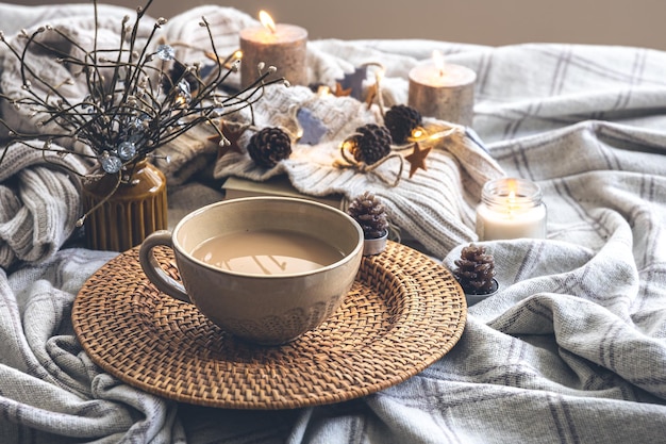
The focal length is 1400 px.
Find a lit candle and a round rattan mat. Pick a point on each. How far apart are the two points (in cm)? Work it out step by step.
Lit candle: pixel (273, 51), depth ≈ 142.4 cm
Round rattan mat: pixel (280, 376), depth ≈ 99.2 cm
Offset in the image plane ≈ 28.2 cm
Depth offset = 142.4 - 99.2 = 43.2 cm
Total distance = √(offset in the image plane² + depth offset²) = √(28.2² + 43.2²) = 51.6 cm
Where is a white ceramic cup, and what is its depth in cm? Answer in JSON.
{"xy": [259, 291], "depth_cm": 97.8}
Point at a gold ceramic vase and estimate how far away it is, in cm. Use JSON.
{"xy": [125, 208], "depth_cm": 118.3}
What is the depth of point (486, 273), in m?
1.129
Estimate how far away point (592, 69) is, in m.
1.610
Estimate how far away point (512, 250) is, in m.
1.192
